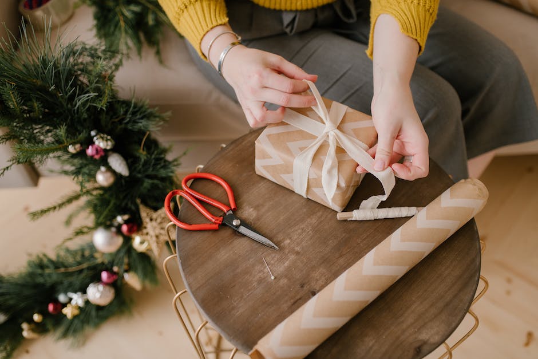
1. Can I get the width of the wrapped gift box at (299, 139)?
6.4 in.
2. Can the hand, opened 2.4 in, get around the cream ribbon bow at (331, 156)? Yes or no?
No.
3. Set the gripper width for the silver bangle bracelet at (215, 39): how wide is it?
2.1 in.
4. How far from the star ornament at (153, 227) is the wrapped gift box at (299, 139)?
14.4 in.
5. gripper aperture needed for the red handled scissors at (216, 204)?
2.9 in.
